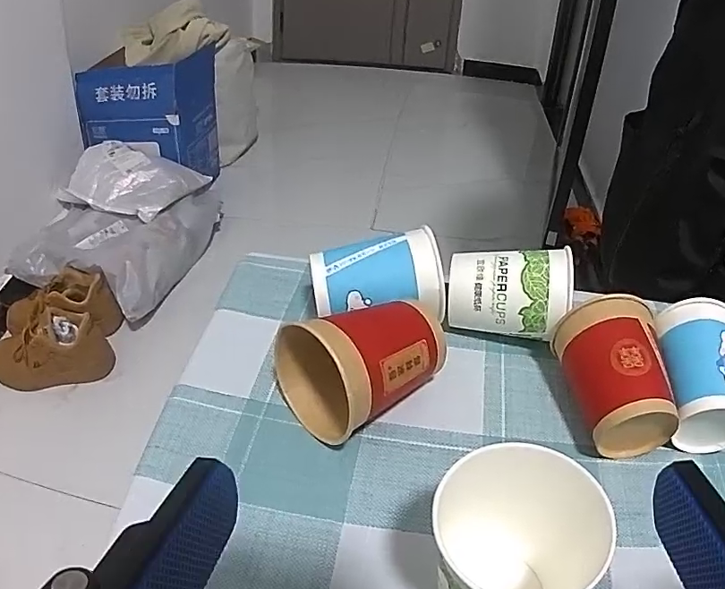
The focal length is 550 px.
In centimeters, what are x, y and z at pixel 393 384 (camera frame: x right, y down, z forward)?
(1.6, 4.9, 29.7)

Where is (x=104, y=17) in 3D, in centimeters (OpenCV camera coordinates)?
(-69.8, -71.8, 120.1)

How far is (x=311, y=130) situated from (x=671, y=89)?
1.393 m

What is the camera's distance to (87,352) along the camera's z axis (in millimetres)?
866

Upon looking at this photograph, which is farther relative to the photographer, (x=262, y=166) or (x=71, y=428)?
(x=262, y=166)

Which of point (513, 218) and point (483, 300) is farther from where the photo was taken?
point (513, 218)

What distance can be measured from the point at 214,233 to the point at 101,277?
0.362 m

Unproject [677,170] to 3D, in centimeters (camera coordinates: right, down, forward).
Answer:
(32.1, -13.3, 49.5)

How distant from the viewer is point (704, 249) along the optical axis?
48.1 centimetres

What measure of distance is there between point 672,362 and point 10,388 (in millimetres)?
1033

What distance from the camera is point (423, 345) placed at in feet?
1.027

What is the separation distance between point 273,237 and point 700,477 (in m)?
1.212

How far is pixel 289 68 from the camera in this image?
7.723 ft

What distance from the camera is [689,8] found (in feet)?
1.565

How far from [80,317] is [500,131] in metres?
1.500

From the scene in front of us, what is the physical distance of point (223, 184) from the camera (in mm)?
1457

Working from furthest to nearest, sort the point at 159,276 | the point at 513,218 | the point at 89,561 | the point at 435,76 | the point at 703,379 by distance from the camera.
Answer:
the point at 435,76 → the point at 513,218 → the point at 159,276 → the point at 89,561 → the point at 703,379

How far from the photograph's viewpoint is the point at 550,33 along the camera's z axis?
7.133 ft

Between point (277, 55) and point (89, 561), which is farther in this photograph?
point (277, 55)

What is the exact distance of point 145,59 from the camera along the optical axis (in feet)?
4.245

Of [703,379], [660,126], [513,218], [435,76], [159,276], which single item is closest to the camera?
[703,379]

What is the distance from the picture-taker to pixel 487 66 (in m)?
2.334

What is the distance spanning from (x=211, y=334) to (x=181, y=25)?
1.207m
